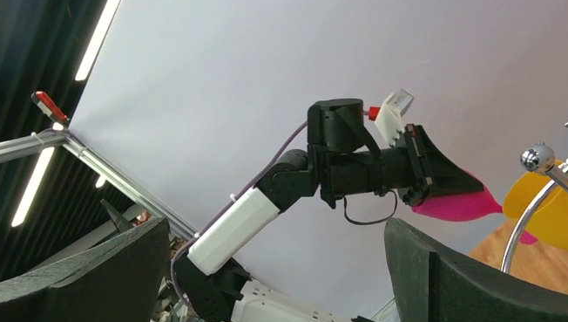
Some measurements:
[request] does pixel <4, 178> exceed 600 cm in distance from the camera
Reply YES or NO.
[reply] NO
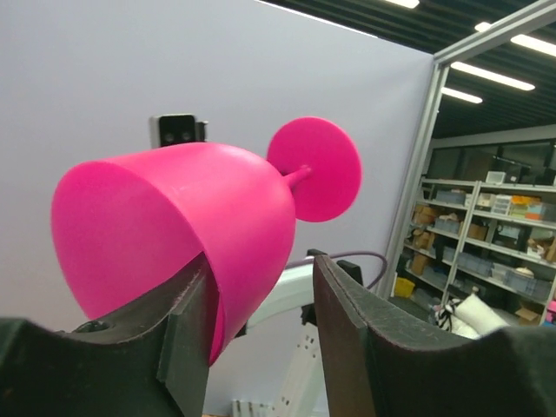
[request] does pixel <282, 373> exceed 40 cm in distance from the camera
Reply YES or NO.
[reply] YES
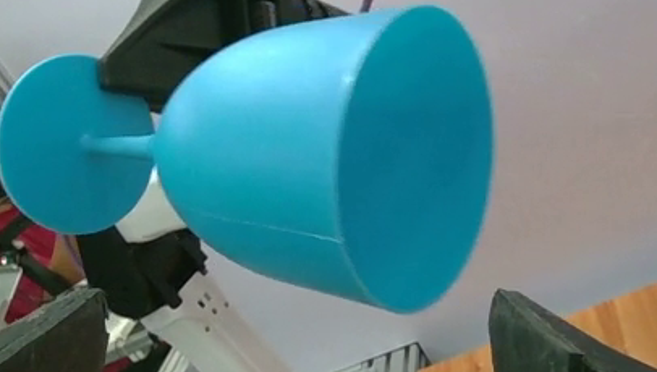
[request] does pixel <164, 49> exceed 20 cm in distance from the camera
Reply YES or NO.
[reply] YES
